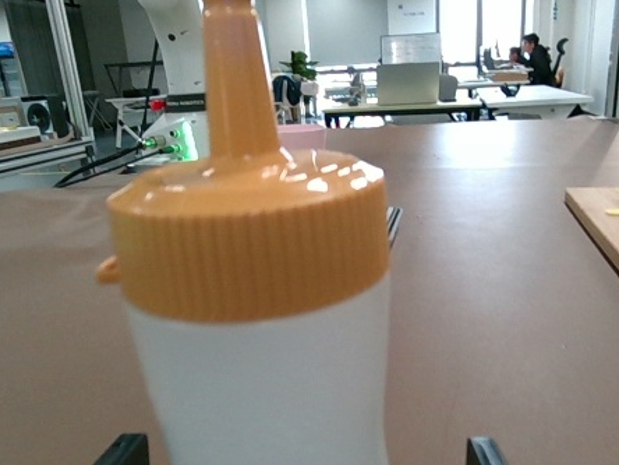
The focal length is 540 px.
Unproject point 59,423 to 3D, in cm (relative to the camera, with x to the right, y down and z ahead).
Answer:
(-13.7, 10.5, 30.1)

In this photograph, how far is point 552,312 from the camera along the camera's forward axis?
382 mm

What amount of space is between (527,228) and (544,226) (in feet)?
0.07

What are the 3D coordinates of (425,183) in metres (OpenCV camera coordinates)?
(0.184, -0.076, 0.841)

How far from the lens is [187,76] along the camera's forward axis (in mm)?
1137

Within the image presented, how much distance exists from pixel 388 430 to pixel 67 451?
16.3 cm

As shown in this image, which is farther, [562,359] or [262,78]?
[562,359]

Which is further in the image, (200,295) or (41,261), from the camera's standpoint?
(41,261)

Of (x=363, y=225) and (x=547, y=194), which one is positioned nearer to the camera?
(x=363, y=225)

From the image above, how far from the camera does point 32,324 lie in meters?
0.43

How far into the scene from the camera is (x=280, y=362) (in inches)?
3.82

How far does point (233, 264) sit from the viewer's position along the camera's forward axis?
0.09 m

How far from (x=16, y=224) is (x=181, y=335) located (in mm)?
773

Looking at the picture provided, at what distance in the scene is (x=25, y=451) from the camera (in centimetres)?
27.9

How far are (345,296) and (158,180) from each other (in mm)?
41

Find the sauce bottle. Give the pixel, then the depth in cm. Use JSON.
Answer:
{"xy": [264, 373], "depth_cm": 9.7}

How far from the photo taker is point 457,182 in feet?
2.75

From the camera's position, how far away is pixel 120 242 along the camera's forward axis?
3.96 inches
